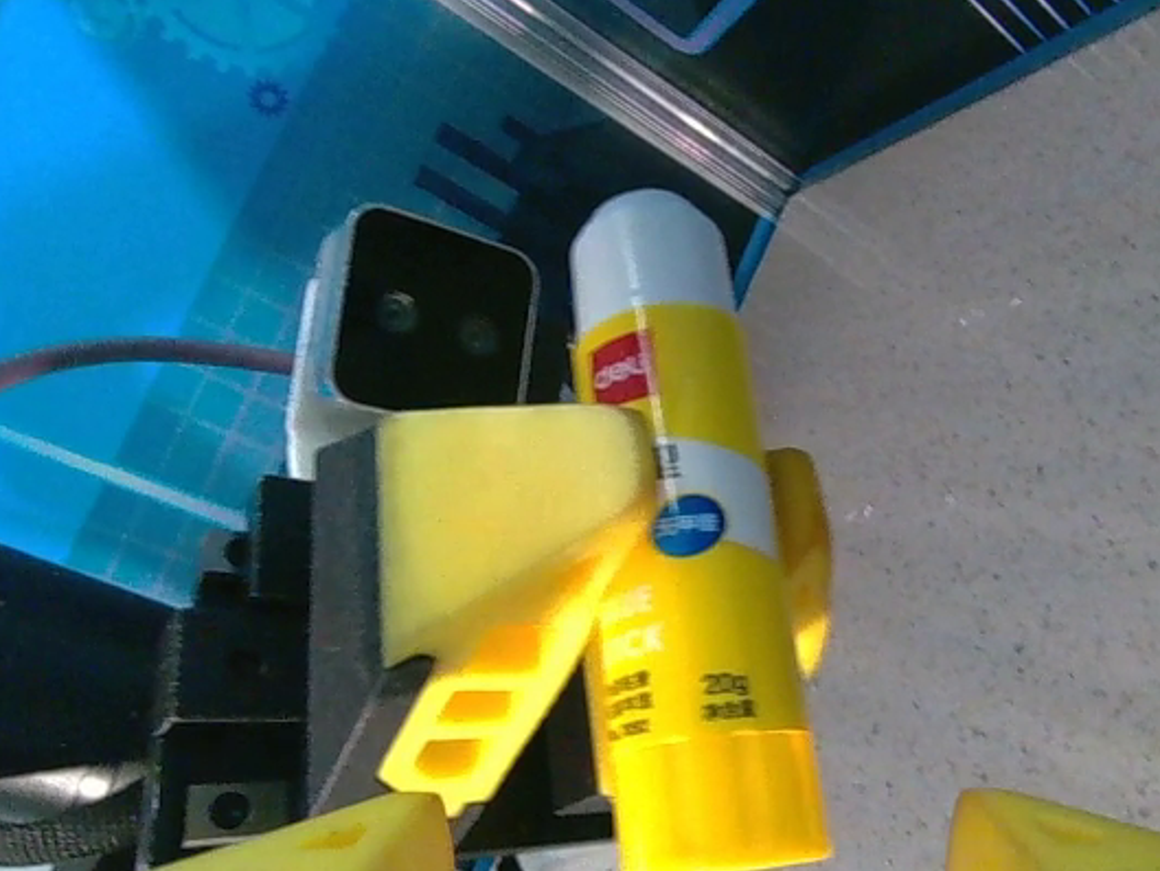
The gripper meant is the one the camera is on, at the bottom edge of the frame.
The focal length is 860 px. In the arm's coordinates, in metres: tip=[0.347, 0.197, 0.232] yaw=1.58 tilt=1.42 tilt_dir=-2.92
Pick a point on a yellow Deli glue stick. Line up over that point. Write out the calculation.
Yellow Deli glue stick: pixel (694, 670)
Going straight down, the gripper lands at: (697, 834)
Offset right in the image ≈ 0.008 m
Offset up in the image ≈ 0.014 m
Image right, in the arm's axes = (cos(yaw), sin(yaw)) = (cos(1.58), sin(1.58)) = (-0.009, 1.000)
Image up, in the arm's axes = (-sin(yaw), cos(yaw)) = (-1.000, -0.009)
Move = offset right × image right + offset up × image up = 0.008 × (-0.009, 1.000) + 0.014 × (-1.000, -0.009) = (-0.014, 0.008) m
Goal = tip + move = (0.347, 0.197) + (-0.014, 0.008) = (0.333, 0.205) m
Distance to move = √((-0.014)² + 0.008²) = 0.016 m
Lined up to begin with (within 0.02 m)? 0.016 < 0.02, so yes
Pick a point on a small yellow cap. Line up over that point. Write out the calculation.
Small yellow cap: pixel (718, 804)
Going straight down, the gripper lands at: (697, 834)
Offset right in the image ≈ 0.005 m
Offset up in the image ≈ 0.001 m
Image right, in the arm's axes = (cos(yaw), sin(yaw)) = (cos(1.58), sin(1.58)) = (-0.009, 1.000)
Image up, in the arm's axes = (-sin(yaw), cos(yaw)) = (-1.000, -0.009)
Move = offset right × image right + offset up × image up = 0.005 × (-0.009, 1.000) + 0.001 × (-1.000, -0.009) = (-0.001, 0.005) m
Goal = tip + move = (0.347, 0.197) + (-0.001, 0.005) = (0.346, 0.202) m
Distance to move = √((-0.001)² + 0.005²) = 0.005 m
Lined up to begin with (within 0.02 m)? 0.005 < 0.02, so yes
